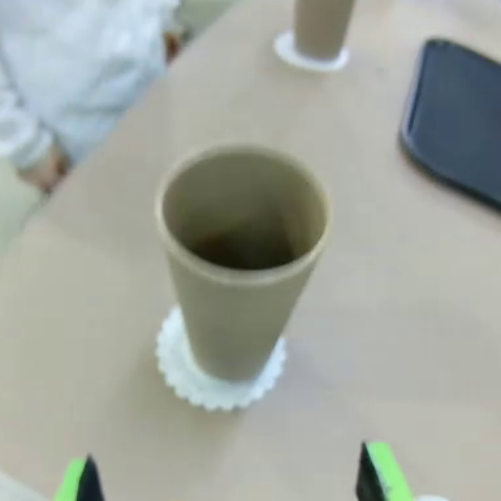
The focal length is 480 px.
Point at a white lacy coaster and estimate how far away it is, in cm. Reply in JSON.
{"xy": [204, 391], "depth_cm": 34.9}
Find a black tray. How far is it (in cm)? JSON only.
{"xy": [484, 128], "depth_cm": 48.6}
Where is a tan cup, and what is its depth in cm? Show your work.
Location: (242, 211)
Edge pixels: (187, 331), (275, 151)
Size in pixels = sqrt((275 - 187)**2 + (331 - 151)**2) = 200 px
Actual size ~ 11.8 cm
Distance = focal length * actual size / size in pixels = 480 * 11.8 / 200 = 28.3 cm
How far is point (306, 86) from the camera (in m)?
0.51
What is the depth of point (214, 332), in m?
0.27
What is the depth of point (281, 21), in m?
0.59
